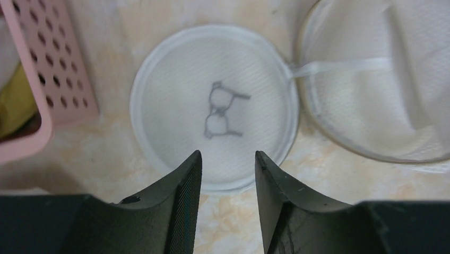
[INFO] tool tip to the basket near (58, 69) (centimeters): 14
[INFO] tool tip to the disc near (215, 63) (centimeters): 11
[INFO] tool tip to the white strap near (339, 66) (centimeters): 14
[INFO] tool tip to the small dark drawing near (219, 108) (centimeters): 8
